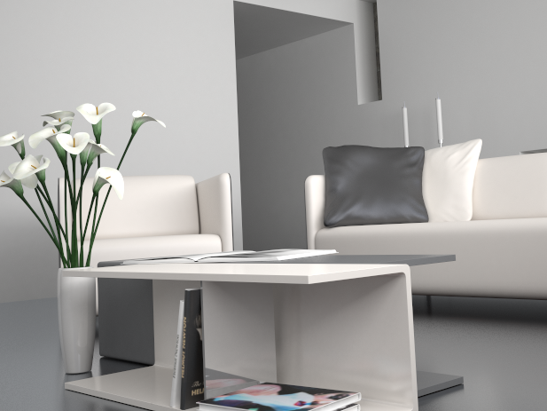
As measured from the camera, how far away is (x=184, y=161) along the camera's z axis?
601cm

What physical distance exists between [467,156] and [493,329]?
1.48 meters

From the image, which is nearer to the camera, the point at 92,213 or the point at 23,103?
the point at 92,213

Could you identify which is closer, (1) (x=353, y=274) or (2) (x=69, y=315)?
(1) (x=353, y=274)

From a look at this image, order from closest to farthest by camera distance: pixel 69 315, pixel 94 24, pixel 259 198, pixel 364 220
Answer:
pixel 69 315 < pixel 364 220 < pixel 94 24 < pixel 259 198

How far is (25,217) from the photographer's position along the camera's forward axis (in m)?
5.23

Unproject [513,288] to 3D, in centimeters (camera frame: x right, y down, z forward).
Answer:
(99, 34, 318)

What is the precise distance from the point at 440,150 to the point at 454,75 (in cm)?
239

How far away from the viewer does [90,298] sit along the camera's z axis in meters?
2.41

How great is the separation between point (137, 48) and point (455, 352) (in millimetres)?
4103

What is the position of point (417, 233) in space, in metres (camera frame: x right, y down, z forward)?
(0.66, 0.13, 3.55)

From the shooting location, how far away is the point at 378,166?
13.6 feet

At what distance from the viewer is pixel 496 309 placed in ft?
11.0

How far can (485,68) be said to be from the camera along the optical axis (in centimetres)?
611

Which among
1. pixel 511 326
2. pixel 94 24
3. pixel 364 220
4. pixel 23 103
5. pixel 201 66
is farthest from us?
pixel 201 66

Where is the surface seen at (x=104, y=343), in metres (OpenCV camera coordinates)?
(-0.56, 0.45, 2.66)

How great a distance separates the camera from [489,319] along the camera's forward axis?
3054 millimetres

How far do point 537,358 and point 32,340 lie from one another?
1984 mm

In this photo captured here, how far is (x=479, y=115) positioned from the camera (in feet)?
20.3

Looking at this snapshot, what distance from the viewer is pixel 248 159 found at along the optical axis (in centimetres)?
857

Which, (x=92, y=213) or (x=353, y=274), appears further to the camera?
(x=92, y=213)

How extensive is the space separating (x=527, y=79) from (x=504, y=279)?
3060mm

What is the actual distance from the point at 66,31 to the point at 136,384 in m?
3.91
